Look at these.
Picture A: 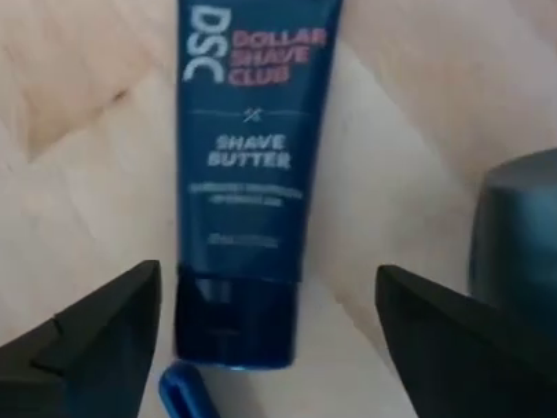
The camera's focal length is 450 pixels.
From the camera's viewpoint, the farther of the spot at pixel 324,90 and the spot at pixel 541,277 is the spot at pixel 324,90.
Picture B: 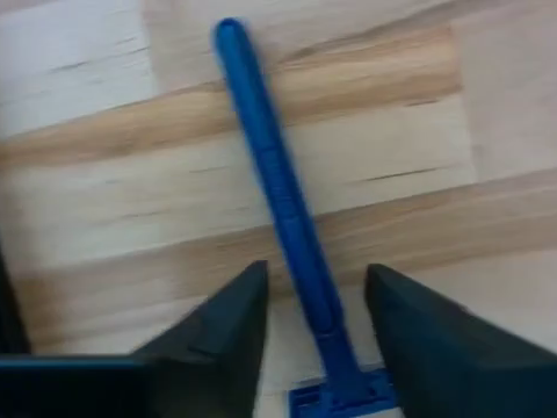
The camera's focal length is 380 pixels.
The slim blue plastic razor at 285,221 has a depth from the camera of 3.5 inches.
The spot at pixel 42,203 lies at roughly 4.3 inches from the camera.
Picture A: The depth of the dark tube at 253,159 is 4.3 inches.
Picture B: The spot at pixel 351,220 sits 3.7 inches from the camera.
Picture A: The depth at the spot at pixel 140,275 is 3.6 inches.
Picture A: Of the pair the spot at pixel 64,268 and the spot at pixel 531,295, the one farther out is the spot at pixel 64,268.
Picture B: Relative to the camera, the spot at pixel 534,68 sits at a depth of 3.3 inches.
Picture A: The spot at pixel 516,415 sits 2.6 inches from the camera.
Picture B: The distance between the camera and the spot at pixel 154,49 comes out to 3.8 inches.
